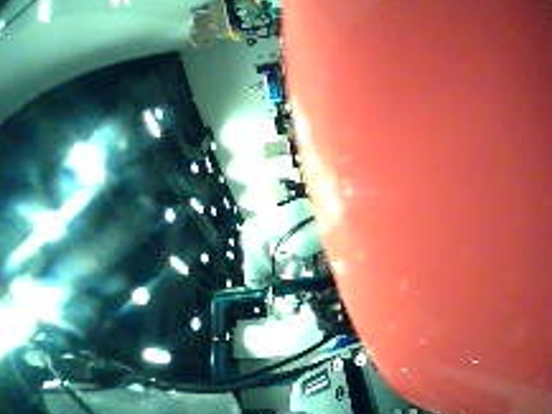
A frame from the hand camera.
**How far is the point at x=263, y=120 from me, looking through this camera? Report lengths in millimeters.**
roughly 4844 mm

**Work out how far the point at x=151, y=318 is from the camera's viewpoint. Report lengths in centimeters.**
roughly 273.1 cm

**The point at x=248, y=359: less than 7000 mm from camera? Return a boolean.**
true

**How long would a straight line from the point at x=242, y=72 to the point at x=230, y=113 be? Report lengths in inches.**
roughly 44.4 in

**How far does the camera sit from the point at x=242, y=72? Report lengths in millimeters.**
roughly 4102 mm

